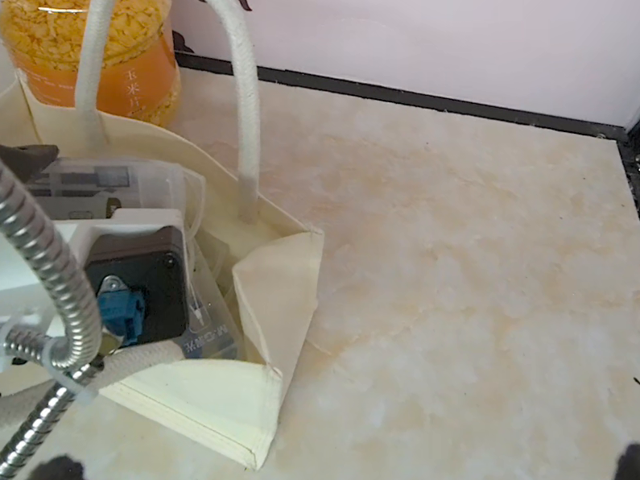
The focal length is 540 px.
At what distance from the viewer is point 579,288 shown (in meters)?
0.504

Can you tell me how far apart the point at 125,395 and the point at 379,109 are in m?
0.355

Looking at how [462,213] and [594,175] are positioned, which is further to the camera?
[594,175]

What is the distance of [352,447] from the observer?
417mm

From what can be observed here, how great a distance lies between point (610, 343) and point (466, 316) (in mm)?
134

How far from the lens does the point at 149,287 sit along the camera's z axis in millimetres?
202

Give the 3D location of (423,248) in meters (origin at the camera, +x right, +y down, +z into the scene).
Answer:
(0.098, 0.005, 0.503)

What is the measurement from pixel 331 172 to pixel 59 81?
244mm

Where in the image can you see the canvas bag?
(279, 316)

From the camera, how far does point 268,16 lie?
57.2cm

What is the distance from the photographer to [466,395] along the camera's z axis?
445mm

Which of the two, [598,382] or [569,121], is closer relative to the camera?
[598,382]

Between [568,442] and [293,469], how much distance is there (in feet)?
0.713

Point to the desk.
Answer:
(476, 299)

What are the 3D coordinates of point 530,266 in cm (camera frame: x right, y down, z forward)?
(20.1, 2.2, 50.9)

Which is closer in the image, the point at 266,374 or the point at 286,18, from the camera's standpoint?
the point at 266,374

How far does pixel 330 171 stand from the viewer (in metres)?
0.531

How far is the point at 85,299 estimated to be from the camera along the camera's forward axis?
0.152 metres

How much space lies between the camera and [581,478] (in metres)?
0.425
